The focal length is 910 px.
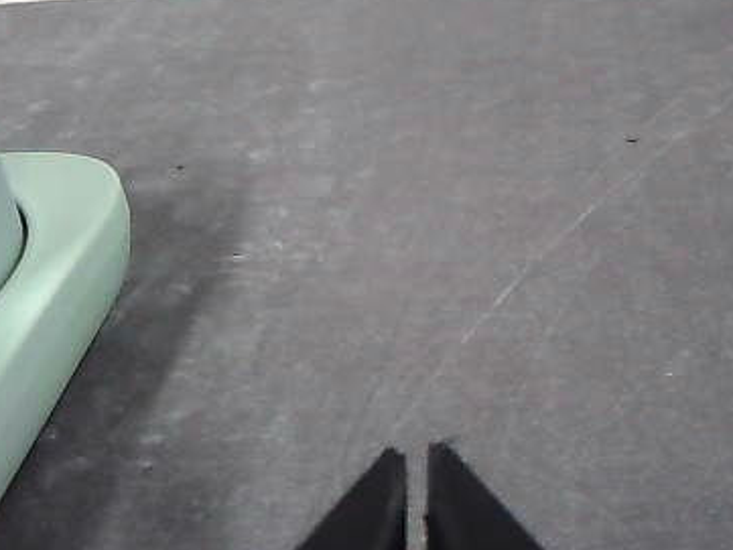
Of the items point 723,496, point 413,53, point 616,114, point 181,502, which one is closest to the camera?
point 723,496

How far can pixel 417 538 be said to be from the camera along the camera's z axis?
25.9 centimetres

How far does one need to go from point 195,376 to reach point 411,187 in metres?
0.145

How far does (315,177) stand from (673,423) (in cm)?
22.0

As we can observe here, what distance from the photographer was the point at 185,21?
653 millimetres

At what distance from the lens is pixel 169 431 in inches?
12.17

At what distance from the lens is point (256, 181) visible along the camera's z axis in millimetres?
444

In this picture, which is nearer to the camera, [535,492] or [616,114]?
[535,492]

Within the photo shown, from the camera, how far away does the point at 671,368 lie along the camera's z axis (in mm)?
303

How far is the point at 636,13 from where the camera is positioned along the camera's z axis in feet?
1.871

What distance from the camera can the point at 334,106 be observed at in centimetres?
50.6

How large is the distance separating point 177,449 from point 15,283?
7.3 centimetres

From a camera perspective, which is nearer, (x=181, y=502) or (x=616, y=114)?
(x=181, y=502)

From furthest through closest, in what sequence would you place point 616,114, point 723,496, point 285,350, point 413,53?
point 413,53, point 616,114, point 285,350, point 723,496

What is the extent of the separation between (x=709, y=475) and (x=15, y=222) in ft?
0.756

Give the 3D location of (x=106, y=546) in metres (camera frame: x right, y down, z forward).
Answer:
(-0.075, 0.079, 0.272)

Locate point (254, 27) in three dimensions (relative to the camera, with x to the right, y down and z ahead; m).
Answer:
(-0.076, -0.169, 0.626)

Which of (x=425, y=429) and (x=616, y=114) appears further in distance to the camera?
(x=616, y=114)

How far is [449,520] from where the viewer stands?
99 mm

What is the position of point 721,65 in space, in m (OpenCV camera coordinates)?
(0.194, -0.115, 0.492)

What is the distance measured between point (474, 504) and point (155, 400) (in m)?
0.236

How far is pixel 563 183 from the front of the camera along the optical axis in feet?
1.342

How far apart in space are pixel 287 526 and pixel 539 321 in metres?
0.120
